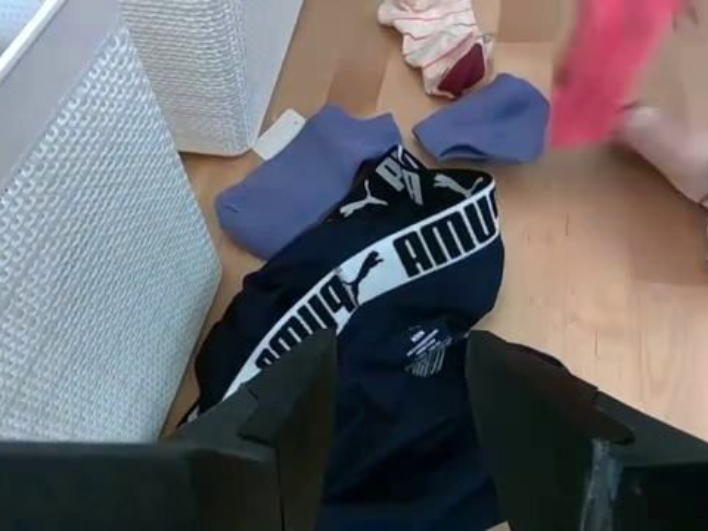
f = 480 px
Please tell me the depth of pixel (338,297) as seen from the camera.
259 mm
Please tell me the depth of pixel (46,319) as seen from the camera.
169 mm
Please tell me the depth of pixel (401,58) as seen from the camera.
431 mm
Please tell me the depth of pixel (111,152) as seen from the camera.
187 mm
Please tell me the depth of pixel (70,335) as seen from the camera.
184 mm
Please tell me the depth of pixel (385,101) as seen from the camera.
407 mm
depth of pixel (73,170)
168 mm
